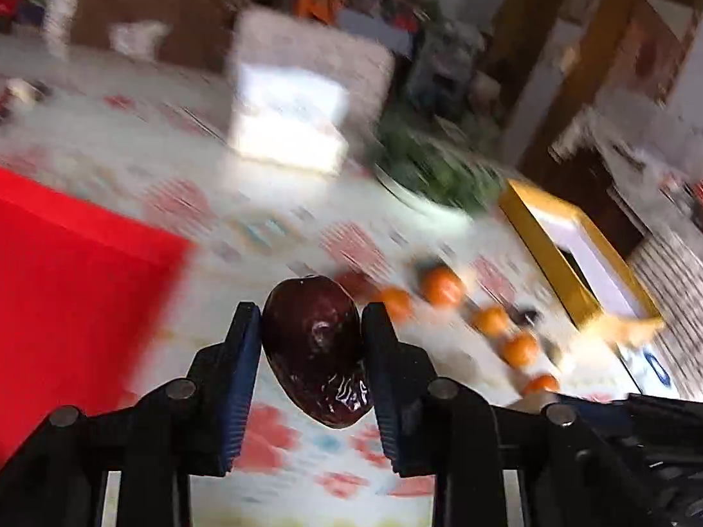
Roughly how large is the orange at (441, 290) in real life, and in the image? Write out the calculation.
Physical size ≈ 3.8 cm
Edges: (429, 303), (457, 275)
Size in the image = √((457 − 429)² + (303 − 275)²) = 40 px
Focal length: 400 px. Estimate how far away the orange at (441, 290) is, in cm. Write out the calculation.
Distance from the camera = focal length × physical size ÷ size in the image = 400 × 3.8 ÷ 40 = 38.0 cm
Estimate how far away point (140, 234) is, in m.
0.295
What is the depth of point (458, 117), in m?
3.709
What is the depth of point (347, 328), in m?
0.114
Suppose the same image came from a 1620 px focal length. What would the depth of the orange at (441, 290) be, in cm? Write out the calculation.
Distance from the camera = focal length × physical size ÷ size in the image = 1620 × 3.8 ÷ 40 = 153.9 cm
